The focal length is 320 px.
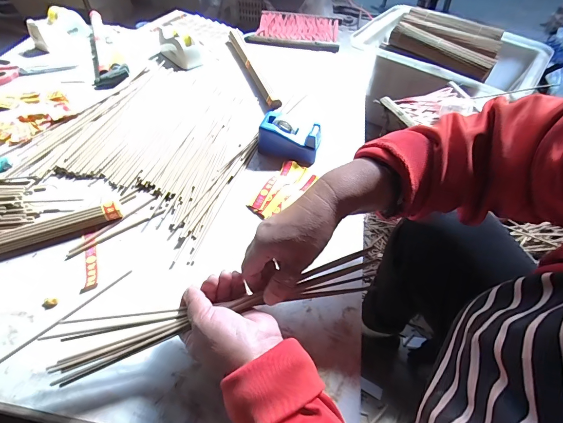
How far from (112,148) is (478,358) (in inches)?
21.62

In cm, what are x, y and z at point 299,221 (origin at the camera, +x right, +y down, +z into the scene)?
(1.6, 0.9, 29.2)

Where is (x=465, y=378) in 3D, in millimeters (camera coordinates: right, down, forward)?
(129, 117, 224)

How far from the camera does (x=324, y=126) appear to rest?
1.314 m

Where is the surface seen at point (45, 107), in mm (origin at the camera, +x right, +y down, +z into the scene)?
(-428, -187, 577)

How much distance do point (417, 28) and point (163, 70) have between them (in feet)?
2.710

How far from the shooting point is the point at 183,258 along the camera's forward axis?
1.339 feet

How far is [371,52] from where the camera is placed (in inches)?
40.99

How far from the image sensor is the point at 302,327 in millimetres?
360

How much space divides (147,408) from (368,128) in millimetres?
1215

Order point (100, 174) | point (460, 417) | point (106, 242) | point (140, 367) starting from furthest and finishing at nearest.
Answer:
point (100, 174), point (106, 242), point (140, 367), point (460, 417)

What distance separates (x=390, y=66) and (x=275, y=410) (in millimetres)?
1069

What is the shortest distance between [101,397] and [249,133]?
0.420 m

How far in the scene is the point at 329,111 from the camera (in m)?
1.262

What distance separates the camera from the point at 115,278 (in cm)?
38.6

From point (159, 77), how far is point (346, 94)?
742 mm

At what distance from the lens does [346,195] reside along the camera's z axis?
0.291 m

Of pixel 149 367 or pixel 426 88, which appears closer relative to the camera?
pixel 149 367

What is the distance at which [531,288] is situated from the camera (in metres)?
0.232

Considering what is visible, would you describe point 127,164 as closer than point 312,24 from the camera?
Yes

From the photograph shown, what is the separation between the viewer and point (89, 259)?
1.322 ft

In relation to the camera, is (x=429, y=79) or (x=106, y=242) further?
(x=429, y=79)

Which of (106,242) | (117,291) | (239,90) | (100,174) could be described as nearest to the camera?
(117,291)
